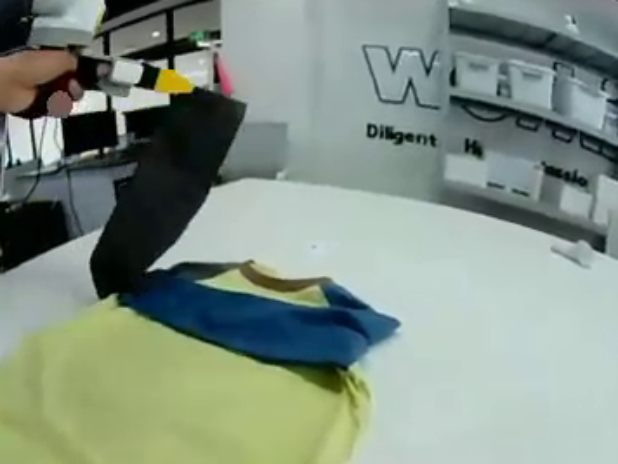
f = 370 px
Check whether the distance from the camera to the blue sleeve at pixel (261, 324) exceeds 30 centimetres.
yes

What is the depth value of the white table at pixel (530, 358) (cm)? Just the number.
36.1

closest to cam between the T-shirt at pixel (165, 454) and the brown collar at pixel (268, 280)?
T-shirt

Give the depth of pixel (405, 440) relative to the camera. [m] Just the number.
0.245

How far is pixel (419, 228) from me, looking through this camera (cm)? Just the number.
82.8

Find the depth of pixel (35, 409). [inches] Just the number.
8.8

